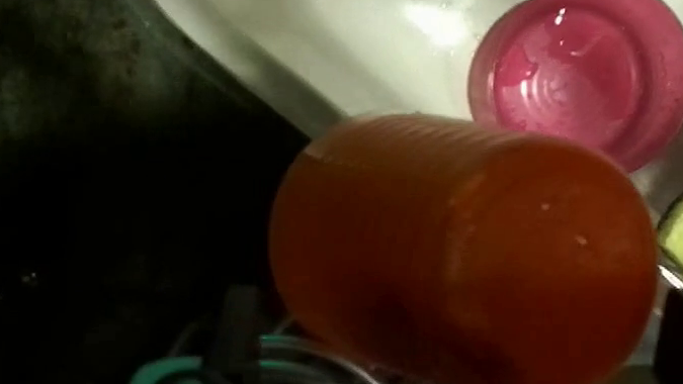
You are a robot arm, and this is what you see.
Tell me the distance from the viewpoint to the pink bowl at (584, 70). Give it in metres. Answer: 0.488 m
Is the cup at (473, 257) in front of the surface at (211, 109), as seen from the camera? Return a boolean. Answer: True
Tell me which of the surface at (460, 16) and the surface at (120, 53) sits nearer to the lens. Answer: The surface at (120, 53)
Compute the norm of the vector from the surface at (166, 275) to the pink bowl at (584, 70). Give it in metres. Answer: 0.318 m
